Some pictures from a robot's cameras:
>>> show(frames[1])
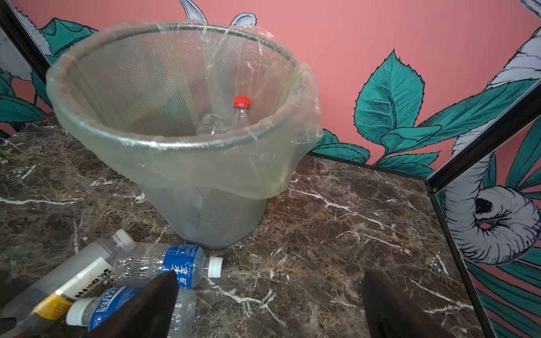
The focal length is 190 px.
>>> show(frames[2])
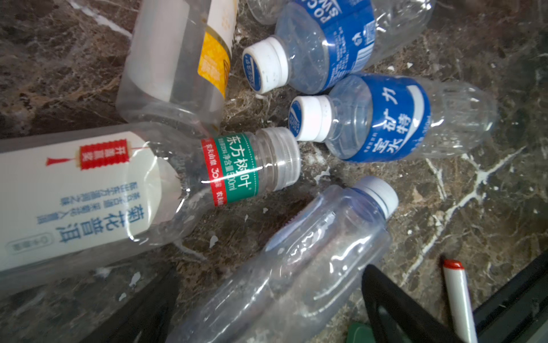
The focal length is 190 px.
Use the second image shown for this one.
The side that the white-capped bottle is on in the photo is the right.
